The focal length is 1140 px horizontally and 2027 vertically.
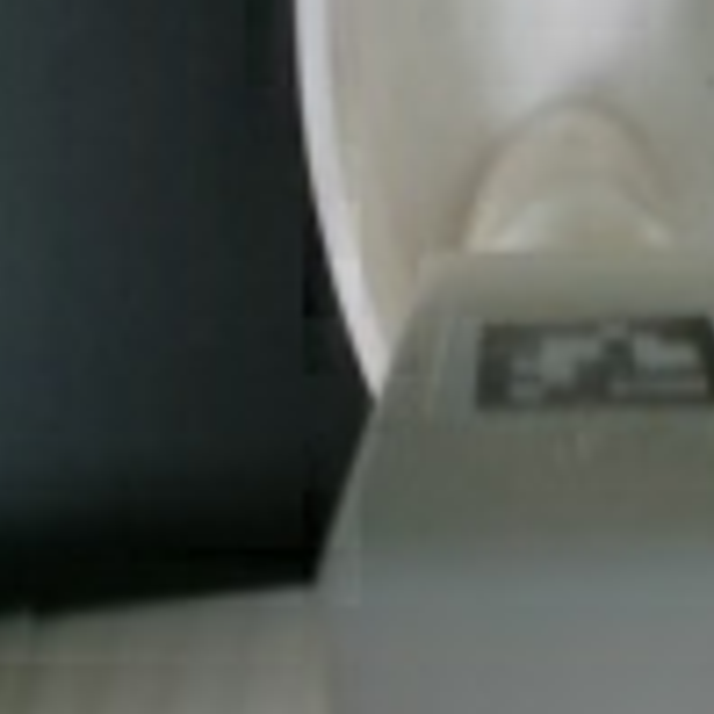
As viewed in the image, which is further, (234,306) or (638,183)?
(234,306)

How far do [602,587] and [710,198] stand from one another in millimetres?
97

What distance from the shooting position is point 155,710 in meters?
0.17

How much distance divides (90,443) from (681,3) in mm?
94

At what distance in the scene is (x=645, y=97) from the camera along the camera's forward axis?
151 mm

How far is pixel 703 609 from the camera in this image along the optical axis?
0.06 meters

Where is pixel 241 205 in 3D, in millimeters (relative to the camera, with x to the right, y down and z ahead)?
(-16, -12, 168)

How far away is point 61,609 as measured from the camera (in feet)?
0.61

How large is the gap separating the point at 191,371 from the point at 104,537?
21 millimetres

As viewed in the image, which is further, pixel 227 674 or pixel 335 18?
pixel 227 674

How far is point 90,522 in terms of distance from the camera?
0.18 metres

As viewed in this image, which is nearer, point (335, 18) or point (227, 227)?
point (335, 18)

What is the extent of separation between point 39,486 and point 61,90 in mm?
36

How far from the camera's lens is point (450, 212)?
0.16 m

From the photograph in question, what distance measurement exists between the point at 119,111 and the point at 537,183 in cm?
5.9

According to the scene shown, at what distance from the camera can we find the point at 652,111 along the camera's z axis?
0.15 meters

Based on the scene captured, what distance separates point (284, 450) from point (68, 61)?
4.4 cm

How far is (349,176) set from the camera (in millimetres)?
147

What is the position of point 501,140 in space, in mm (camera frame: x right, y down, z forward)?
(20, -17, 156)

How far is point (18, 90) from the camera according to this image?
16.7 cm

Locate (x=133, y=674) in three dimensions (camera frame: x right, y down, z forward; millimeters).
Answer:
(-32, 26, 175)
